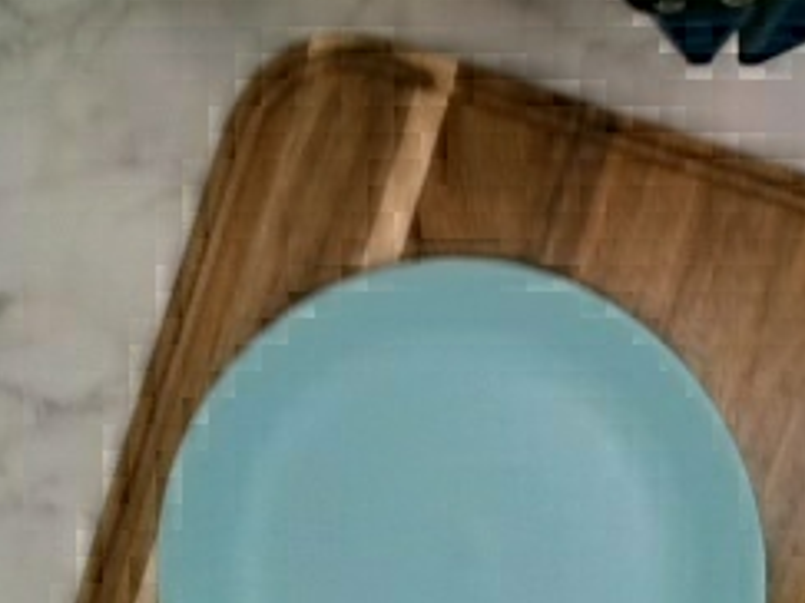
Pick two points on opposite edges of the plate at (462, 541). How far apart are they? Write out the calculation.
Physical size ≈ 24.1 cm
Opposite edges: (170, 487), (750, 487)
Size in the image = 750 − 170 = 580 px
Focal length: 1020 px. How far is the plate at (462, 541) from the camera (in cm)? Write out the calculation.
Distance from the camera = focal length × physical size ÷ size in the image = 1020 × 24.1 ÷ 580 = 42.4 cm
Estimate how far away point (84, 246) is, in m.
0.471
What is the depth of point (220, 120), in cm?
46.7
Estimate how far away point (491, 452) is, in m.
0.440
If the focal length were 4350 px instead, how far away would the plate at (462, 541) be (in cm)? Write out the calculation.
Distance from the camera = focal length × physical size ÷ size in the image = 4350 × 24.1 ÷ 580 = 180.8 cm
